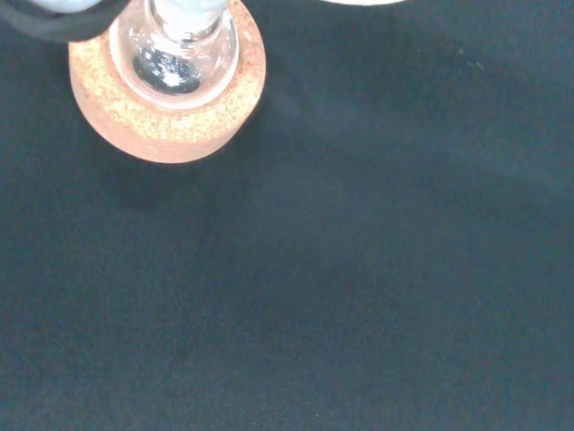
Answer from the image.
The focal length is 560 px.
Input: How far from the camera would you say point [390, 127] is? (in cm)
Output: I'd estimate 29.3 cm.
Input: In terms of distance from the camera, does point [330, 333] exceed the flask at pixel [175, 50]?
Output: Yes
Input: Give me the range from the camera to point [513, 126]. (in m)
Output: Approximately 0.321 m.
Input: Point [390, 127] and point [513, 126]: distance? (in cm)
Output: It comes to 7.9 cm.
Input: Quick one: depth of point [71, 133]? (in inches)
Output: Roughly 9.4 in from the viewpoint.
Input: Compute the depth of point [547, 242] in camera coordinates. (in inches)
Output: Somewhere near 12.4 in.
